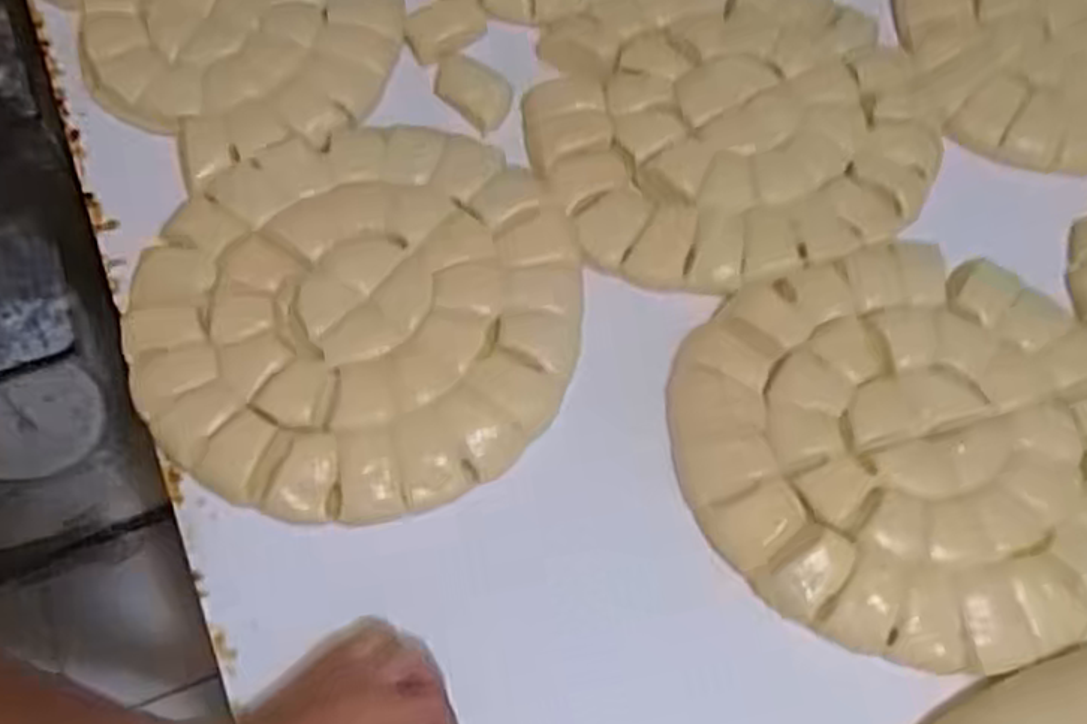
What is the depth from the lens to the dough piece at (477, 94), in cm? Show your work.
Opposite edges: (438, 62), (506, 118)
Actual span across the line of sight ≈ 7.1 cm
Span in the image = √((506 − 438)² + (118 − 62)²) = 88 px
Focal length ≈ 1040 px
Distance from the camera = focal length × actual span / span in the image = 1040 × 7.1 / 88 = 83.9 cm
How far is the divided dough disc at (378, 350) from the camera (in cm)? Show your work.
Opposite edges: (121, 327), (581, 327)
Actual span across the line of sight ≈ 32.4 cm
Span in the image = 581 − 121 = 460 px
Distance from the camera = focal length × actual span / span in the image = 1040 × 32.4 / 460 = 73.3 cm
